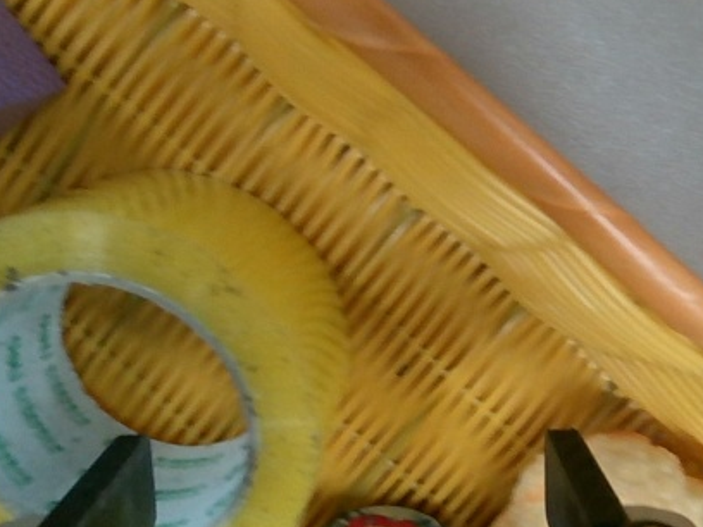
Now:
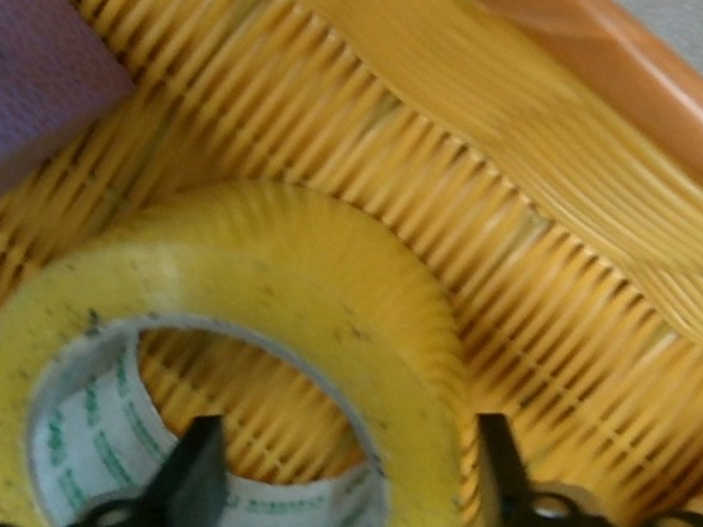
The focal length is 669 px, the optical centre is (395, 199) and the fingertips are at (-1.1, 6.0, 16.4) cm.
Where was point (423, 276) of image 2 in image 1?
[311, 257]
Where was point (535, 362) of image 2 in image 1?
[408, 336]
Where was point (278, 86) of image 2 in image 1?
[188, 89]
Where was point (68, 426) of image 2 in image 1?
out of view
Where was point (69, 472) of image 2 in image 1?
out of view
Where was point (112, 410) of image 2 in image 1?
[34, 370]
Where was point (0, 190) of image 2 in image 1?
out of view
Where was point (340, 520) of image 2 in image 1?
[230, 469]
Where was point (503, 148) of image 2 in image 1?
[369, 145]
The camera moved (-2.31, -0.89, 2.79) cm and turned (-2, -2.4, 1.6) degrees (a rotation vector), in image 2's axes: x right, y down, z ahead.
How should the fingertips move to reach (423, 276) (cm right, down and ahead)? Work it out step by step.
Match in image 1: (311, 257)
Lens distortion: small
Corrected for the turn = (311, 257) rotated by (2, 2.4, -1.6) degrees = (341, 235)
Parallax in x = 341 - 423 = -82 px
Pixels from centre = 341 - 395 = -54 px
Depth = (focal length × move right - pixels from centre × move ahead) / parallax = (669 × (-2.31) - (-54) × 2.79) / (-82) = (-1545.39 - (-150.66)) / (-82) = -1394.73 / (-82) = 17.0 cm
Right of the camera = (x - centre x) × depth / focal length = (423 - 395) × 17.0 / 669 = 0.7 cm
Down from the camera = (y - centre y) × depth / focal length = (276 - 199) × 17.0 / 669 = 2.0 cm
Offset = (right, down, depth) - fingertips = (0.7, 2.0, 17.0) - (-1.1, 6.0, 16.4) = (1.8, -4.0, 0.6) cm
Would closing now pinch that exact spot? no
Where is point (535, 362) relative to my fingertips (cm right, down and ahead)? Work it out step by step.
Match in image 1: (408, 336)
Lens distortion: small
Corrected for the turn = (408, 336) rotated by (2, 2.4, -1.6) degrees = (439, 311)
Parallax in x = 439 - 535 = -96 px
Pixels from centre = 439 - 395 = 44 px
Depth = (focal length × move right - pixels from centre × move ahead) / parallax = (669 × (-2.31) - 44 × 2.79) / (-96) = (-1545.39 - 122.76) / (-96) = -1668.15 / (-96) = 17.4 cm
Right of the camera = (x - centre x) × depth / focal length = (535 - 395) × 17.4 / 669 = 3.6 cm
Down from the camera = (y - centre y) × depth / focal length = (362 - 199) × 17.4 / 669 = 4.2 cm
Offset = (right, down, depth) - fingertips = (3.6, 4.2, 17.4) - (-1.1, 6.0, 16.4) = (4.7, -1.8, 1.0) cm
Would closing now pinch that exact spot? maybe
